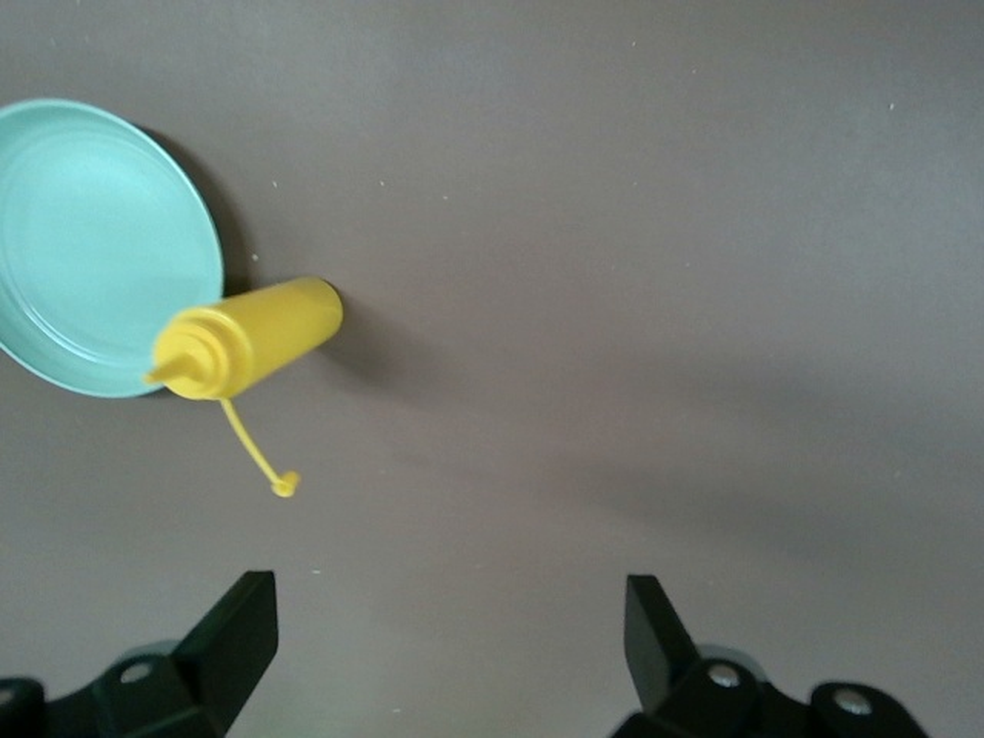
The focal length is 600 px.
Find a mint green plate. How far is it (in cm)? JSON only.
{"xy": [108, 231], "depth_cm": 41.5}
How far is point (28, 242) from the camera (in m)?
0.422
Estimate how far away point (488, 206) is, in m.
0.391
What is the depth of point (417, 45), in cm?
36.8
